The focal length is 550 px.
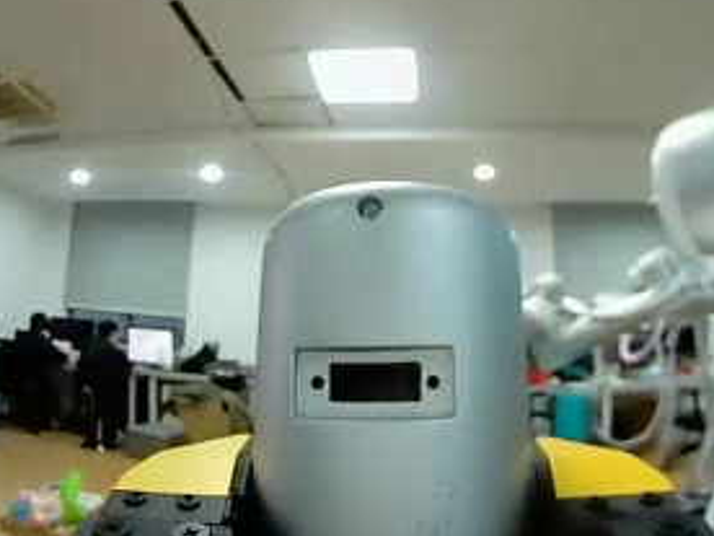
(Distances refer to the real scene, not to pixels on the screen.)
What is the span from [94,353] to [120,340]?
0.467 m

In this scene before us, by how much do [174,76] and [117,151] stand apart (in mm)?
1329

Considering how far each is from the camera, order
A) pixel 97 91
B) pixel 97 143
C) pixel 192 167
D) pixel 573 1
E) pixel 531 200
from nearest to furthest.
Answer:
1. pixel 573 1
2. pixel 97 91
3. pixel 97 143
4. pixel 192 167
5. pixel 531 200

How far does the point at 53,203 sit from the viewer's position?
18.320 ft

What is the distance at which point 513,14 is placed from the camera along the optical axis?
2.440m

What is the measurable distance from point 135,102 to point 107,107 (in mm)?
257

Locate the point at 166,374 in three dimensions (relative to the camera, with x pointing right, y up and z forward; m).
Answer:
(-1.699, -0.969, 4.648)

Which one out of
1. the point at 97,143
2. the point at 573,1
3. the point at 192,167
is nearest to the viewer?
the point at 573,1

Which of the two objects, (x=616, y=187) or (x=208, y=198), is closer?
(x=616, y=187)

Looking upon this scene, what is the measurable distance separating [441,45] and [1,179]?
4558mm

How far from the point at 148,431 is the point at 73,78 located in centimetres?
277.0

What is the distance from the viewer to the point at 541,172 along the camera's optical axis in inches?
171.25

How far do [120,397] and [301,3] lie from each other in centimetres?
379.5

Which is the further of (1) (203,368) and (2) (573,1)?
(1) (203,368)

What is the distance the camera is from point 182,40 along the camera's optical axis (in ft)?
8.983

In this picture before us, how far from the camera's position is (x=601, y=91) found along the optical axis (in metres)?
3.132

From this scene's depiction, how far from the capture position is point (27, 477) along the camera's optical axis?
9.655ft

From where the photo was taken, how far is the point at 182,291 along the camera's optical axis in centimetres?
528.0

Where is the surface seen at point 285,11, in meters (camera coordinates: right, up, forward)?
(-0.376, 1.267, 2.513)

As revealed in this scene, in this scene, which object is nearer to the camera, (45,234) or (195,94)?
(195,94)

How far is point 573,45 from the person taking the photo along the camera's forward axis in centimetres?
266.9

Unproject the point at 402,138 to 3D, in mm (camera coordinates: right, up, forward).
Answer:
(320, 924, 3840)

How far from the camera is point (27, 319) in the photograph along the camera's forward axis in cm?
510.1
